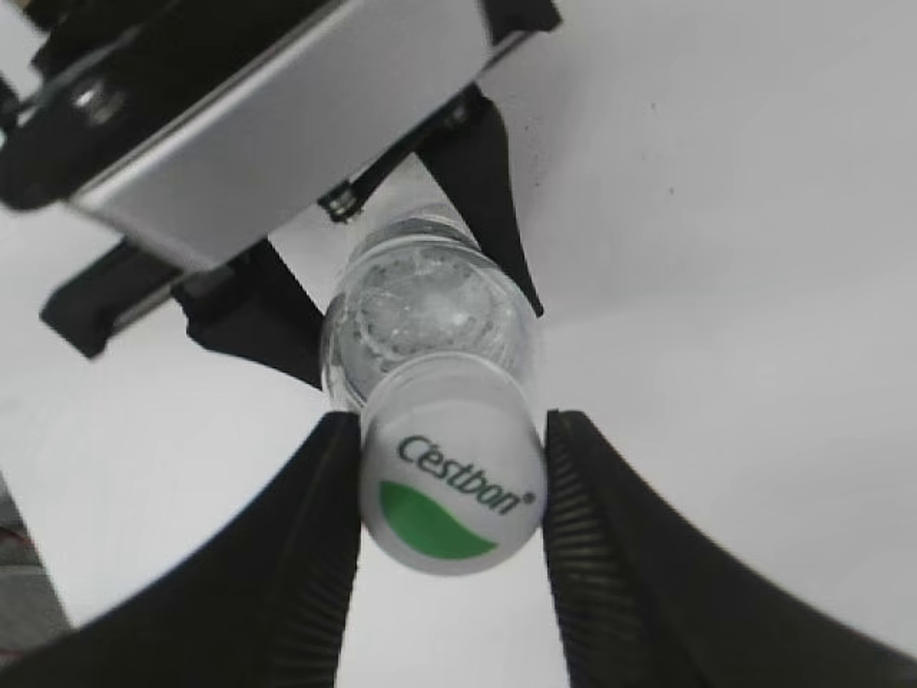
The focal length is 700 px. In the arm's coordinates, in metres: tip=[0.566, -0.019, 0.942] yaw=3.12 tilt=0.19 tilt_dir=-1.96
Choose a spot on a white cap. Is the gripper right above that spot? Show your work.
White cap: pixel (452, 486)
Spot straight below the gripper: (455, 465)
Gap right in the image ≈ -0.001 m
Gap up in the image ≈ 0.002 m
Image right, in the arm's axes = (cos(yaw), sin(yaw)) = (cos(3.12), sin(3.12)) = (-1.000, 0.022)
Image up, in the arm's axes = (-sin(yaw), cos(yaw)) = (-0.022, -1.000)
Move = gap right × image right + gap up × image up = -0.001 × (-1.000, 0.022) + 0.002 × (-0.022, -1.000) = (0.001, -0.002) m
Target = tip + move = (0.566, -0.019) + (0.001, -0.002) = (0.567, -0.021) m
Length of the move = √(0.001² + (-0.002)²) = 0.002 m
Lined up (within 0.02 m)? 0.002 < 0.02, so yes
